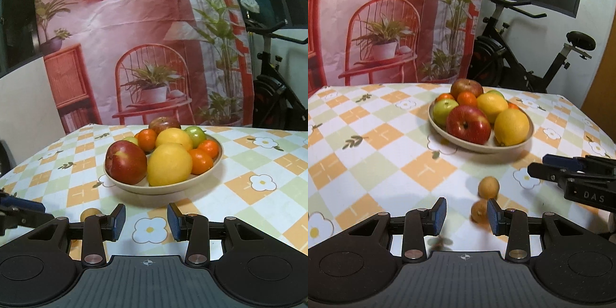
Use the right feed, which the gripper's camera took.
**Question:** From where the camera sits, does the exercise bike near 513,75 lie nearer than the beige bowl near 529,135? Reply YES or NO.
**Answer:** NO

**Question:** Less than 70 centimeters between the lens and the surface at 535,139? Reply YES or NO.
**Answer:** YES

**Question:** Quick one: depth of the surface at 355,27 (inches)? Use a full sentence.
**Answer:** Relative to the camera, the surface at 355,27 sits at a depth of 19.9 inches.

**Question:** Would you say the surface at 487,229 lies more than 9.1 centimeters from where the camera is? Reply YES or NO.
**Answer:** YES

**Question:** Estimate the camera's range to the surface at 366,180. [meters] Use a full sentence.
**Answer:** In this image, the depth of the surface at 366,180 is roughly 0.209 meters.

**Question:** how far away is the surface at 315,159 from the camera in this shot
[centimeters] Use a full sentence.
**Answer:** The surface at 315,159 is at a depth of 21.5 centimeters.

